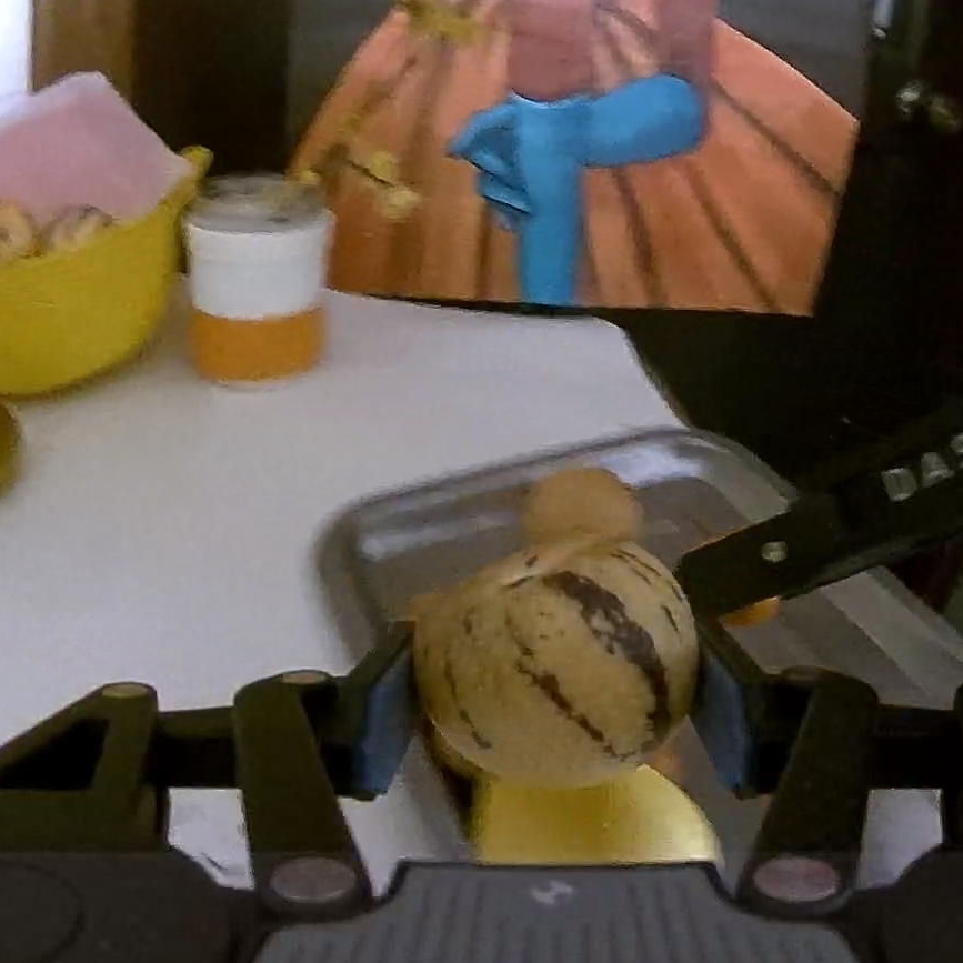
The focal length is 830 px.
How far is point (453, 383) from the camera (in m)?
0.478
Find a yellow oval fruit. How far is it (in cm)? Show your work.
Pixel: (575, 500)
Edges: (523, 508), (638, 502)
Size in pixels = sqrt((638 - 523)**2 + (508 - 502)**2) = 115 px
Real size ~ 4.5 cm
Distance from the camera = focal length * real size / size in pixels = 830 * 4.5 / 115 = 32.5 cm
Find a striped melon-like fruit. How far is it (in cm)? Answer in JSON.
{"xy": [557, 665], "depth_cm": 11.7}
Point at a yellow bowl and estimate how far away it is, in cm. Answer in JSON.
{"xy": [38, 324], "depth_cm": 35.4}
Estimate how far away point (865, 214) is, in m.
0.892
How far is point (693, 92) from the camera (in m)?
0.774
